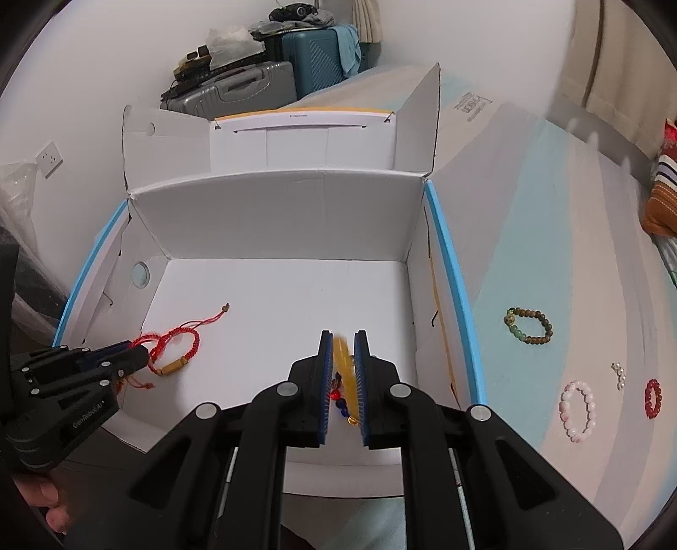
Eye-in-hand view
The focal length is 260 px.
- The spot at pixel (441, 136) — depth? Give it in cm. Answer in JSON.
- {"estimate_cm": 55.0}
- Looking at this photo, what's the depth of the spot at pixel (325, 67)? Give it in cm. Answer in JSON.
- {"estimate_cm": 78.8}
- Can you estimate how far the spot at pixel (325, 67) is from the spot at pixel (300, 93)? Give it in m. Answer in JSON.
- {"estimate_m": 0.156}
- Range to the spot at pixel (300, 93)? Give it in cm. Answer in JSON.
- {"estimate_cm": 81.1}
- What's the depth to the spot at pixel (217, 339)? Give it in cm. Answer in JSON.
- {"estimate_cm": 25.0}
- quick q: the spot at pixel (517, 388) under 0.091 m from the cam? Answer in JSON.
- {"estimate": false}
